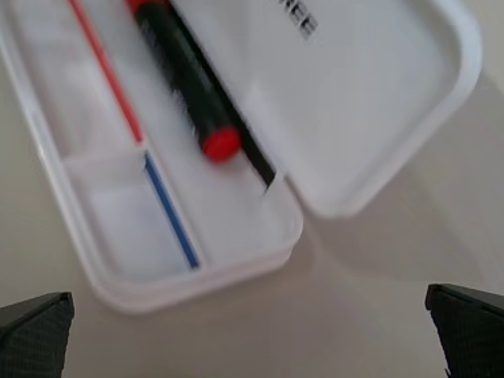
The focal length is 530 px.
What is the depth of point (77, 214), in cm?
20.2
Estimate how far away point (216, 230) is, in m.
0.220
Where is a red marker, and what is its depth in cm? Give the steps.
Pixel: (184, 63)
Endpoints: (163, 71), (194, 54)
Span in pixels = √((194 - 163)² + (71 - 54)²) = 35 px
Actual span ≈ 1.7 cm
Depth = focal length · actual span / span in pixels = 530 · 1.7 / 35 = 25.7 cm
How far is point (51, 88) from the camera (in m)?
0.236
